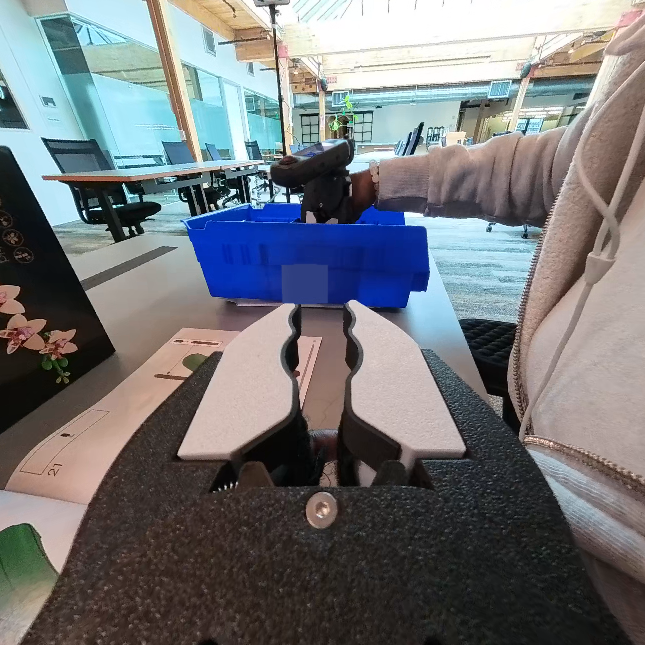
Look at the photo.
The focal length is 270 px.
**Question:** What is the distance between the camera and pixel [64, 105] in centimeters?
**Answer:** I'd say 399.9cm.

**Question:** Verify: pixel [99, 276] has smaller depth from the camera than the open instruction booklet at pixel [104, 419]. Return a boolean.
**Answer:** False

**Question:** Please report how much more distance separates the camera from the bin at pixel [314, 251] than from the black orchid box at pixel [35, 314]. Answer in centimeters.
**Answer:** Looks like 9.2cm.

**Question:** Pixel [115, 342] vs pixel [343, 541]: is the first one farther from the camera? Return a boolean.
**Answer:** True

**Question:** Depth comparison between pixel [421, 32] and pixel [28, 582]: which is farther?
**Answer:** Pixel [421, 32] is farther.

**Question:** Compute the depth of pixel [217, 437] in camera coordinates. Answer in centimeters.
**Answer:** 6.7cm.

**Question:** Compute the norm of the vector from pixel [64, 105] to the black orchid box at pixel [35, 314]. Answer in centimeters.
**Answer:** That's roughly 610.6cm.

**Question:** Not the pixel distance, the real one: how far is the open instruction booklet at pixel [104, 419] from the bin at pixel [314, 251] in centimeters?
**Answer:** That's roughly 25.1cm.

